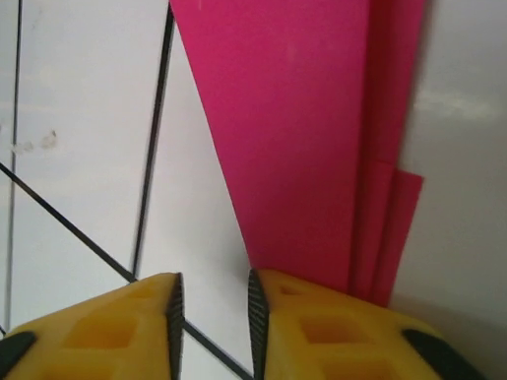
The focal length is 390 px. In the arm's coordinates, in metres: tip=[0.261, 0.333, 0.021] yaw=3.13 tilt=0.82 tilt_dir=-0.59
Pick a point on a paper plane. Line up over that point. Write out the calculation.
Paper plane: at (287, 85)
Going straight down, the gripper lands at: (243, 278)
Error right in the image ≈ 0.017 m
Error up in the image ≈ 0.047 m
Image right, in the arm's axes = (cos(yaw), sin(yaw)) = (cos(3.13), sin(3.13)) = (-1.000, 0.012)
Image up, in the arm's axes = (-sin(yaw), cos(yaw)) = (-0.012, -1.000)
Move = error right × image right + error up × image up = 0.017 × (-1.000, 0.012) + 0.047 × (-0.012, -1.000) = (-0.018, -0.047) m
New position = tip + move = (0.261, 0.333) + (-0.018, -0.047) = (0.243, 0.286) m
Length of the move = √((-0.018)² + (-0.047)²) = 0.050 m
Lined up before the move (within 0.02 m)? 0.050 ≥ 0.02, so no
